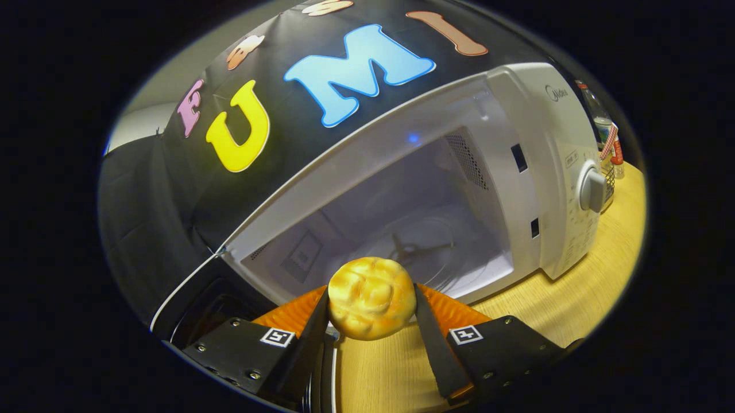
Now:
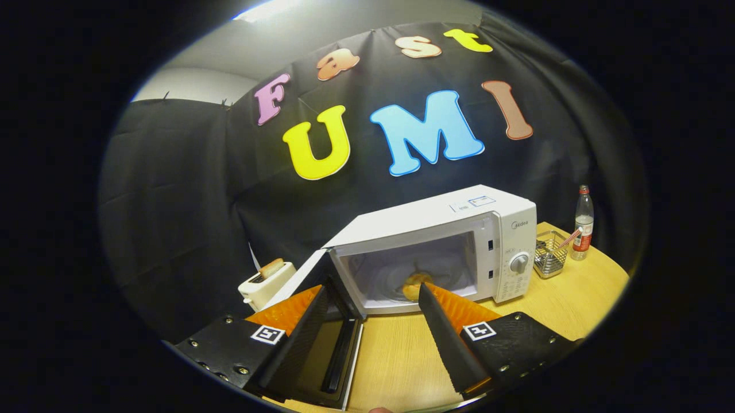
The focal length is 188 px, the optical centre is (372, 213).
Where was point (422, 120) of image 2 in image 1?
[345, 57]
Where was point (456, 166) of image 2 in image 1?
[407, 91]
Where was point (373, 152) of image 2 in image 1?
[297, 112]
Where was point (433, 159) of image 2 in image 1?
[373, 91]
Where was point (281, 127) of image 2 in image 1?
[203, 129]
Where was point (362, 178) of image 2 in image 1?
[293, 145]
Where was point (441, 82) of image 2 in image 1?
[358, 23]
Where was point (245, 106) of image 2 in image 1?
[173, 125]
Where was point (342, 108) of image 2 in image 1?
[252, 82]
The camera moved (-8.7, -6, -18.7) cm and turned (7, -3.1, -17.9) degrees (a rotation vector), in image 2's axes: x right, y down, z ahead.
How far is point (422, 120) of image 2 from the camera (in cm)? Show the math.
Match in image 1: (345, 57)
Lens distortion: too large to triangulate
Depth by eye ≈ 56.6 cm
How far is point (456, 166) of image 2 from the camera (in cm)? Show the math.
Match in image 1: (407, 91)
Lens distortion: too large to triangulate
Depth by eye ≈ 57.9 cm
